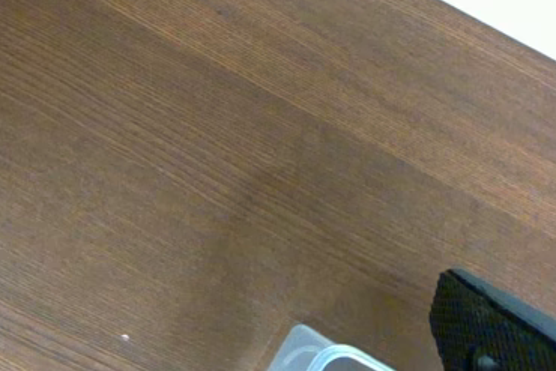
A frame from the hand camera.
In image terms, is the container at column 319, row 367 left of the end effector? (yes/no)
No.

To line the tool tip up with the container at column 319, row 367, do you move up or down in the image?
down

How much reach is still needed along the approach axis to get level with the container at column 319, row 367? Report lengths in cm. Round it. Digits only.
12

